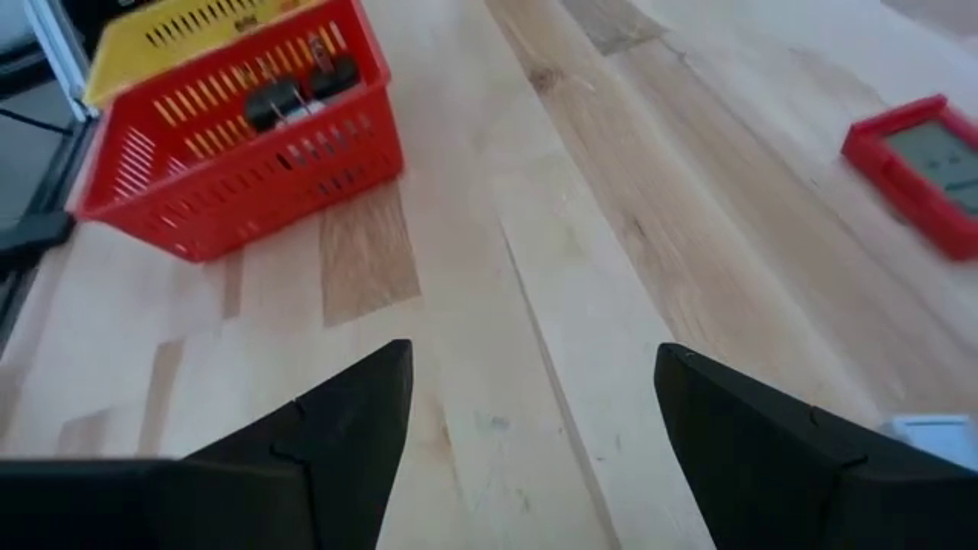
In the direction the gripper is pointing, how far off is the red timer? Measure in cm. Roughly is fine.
9 cm
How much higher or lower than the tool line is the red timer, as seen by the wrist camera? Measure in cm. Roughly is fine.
4 cm up
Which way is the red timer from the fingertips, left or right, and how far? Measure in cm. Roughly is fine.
15 cm right
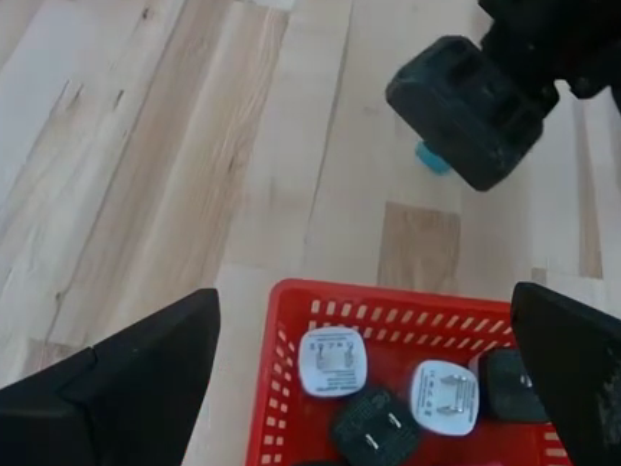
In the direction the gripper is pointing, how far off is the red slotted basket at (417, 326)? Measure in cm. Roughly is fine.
9 cm
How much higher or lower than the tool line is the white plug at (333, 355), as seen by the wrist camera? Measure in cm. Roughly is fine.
7 cm down
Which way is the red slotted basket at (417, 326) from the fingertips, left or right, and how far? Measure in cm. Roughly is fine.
3 cm right
